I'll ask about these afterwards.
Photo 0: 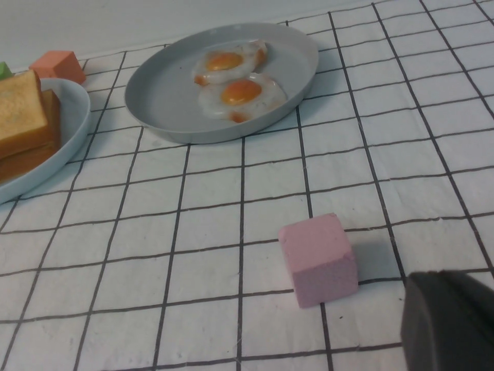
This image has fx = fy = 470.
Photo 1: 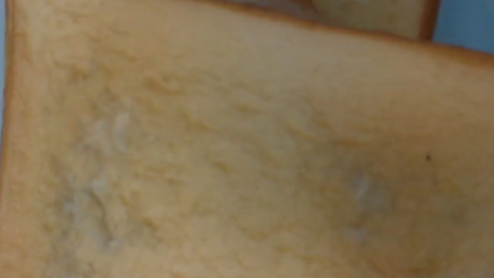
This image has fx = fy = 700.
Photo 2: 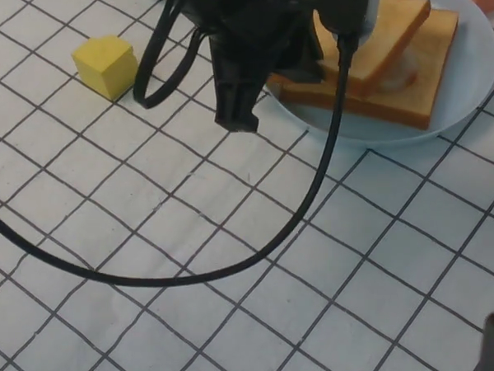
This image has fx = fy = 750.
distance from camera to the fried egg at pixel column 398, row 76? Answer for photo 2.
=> 55.6 cm
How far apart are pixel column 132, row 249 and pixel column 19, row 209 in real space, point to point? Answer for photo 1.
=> 2.3 cm
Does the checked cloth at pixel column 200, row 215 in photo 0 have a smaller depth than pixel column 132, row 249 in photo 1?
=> Nope
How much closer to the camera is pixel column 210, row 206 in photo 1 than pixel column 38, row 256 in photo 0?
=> 22.7 cm
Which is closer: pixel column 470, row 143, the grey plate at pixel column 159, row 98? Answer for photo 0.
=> Pixel column 470, row 143
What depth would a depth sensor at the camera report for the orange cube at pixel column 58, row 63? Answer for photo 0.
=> 50.1 cm
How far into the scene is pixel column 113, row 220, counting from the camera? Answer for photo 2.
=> 55.3 cm
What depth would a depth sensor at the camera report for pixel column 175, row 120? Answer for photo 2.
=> 60.3 cm
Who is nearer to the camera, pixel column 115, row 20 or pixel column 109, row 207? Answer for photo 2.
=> Pixel column 109, row 207
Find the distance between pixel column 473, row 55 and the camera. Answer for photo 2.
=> 60.4 cm
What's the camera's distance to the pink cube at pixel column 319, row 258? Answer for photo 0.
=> 24.2 cm
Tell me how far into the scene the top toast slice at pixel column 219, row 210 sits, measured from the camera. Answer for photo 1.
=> 11.6 cm
